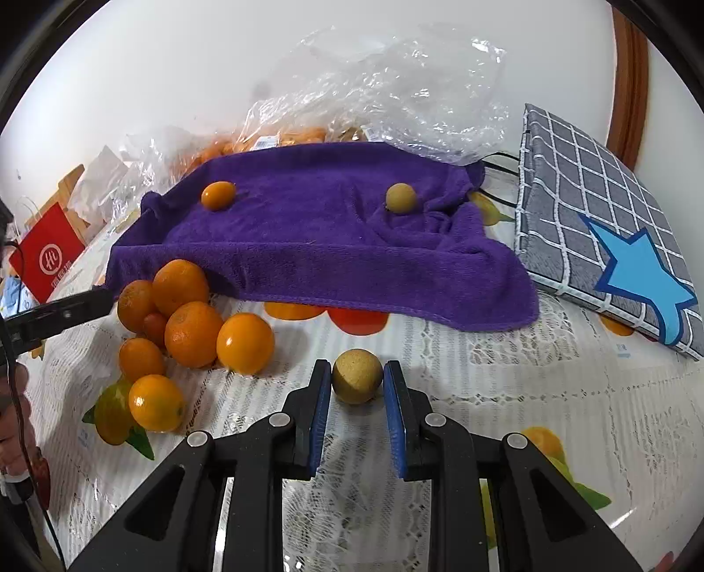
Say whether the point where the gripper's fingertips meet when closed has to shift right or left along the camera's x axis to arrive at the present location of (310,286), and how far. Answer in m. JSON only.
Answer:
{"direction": "left", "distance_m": 0.030}

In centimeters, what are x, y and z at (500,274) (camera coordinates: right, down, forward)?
(7.8, -1.4, 13.3)

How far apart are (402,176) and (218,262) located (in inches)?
8.23

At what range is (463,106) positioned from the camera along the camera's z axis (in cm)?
23.5

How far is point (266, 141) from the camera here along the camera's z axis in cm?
36.1

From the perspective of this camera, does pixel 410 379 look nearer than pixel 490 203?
Yes

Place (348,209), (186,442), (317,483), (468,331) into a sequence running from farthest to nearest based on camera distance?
(348,209) → (468,331) → (317,483) → (186,442)

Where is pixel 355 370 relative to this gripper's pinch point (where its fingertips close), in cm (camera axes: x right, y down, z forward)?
(-0.2, -0.6, -1.3)

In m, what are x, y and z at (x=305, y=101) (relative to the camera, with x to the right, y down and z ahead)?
(-0.084, -0.321, 0.347)

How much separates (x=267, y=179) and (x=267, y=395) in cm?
27.5

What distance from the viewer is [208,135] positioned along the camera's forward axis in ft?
1.238

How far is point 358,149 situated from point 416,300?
0.222 metres

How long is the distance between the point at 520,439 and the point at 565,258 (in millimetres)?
154

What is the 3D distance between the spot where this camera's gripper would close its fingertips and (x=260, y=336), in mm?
54

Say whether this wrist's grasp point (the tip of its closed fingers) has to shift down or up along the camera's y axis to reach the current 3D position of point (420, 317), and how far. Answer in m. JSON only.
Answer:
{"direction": "up", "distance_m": 0.026}

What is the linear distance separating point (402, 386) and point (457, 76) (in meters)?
0.314

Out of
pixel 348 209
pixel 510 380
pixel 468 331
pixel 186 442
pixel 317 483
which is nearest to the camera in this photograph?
pixel 186 442

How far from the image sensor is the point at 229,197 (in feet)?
0.850

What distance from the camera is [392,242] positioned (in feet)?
0.626

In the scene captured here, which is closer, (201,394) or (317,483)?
(317,483)

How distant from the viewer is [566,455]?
0.092 meters

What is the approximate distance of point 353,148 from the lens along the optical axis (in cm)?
28.4

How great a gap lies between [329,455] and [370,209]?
19.5cm

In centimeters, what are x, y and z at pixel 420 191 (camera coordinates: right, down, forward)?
(6.1, -10.5, 24.4)

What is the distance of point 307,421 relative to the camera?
0.264ft

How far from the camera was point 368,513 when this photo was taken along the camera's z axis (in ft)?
0.294

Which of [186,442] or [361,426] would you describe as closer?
[186,442]
